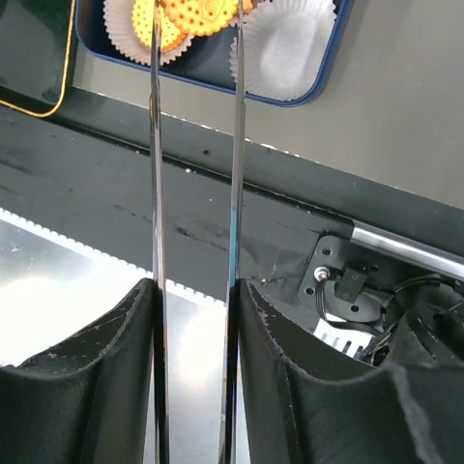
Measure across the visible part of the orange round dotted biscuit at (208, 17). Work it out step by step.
Actual span ≈ 3.5 cm
Edges: (169, 17), (232, 17)
Span in the image = 232 − 169 = 63 px
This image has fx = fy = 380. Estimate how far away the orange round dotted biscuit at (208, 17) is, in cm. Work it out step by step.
Distance = focal length × actual span / span in the image = 380 × 3.5 / 63 = 21.1 cm
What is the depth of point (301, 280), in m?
0.335
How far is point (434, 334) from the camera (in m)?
0.194
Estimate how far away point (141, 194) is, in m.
0.366
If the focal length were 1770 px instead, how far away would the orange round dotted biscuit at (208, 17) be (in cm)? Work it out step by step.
Distance = focal length × actual span / span in the image = 1770 × 3.5 / 63 = 98.3 cm
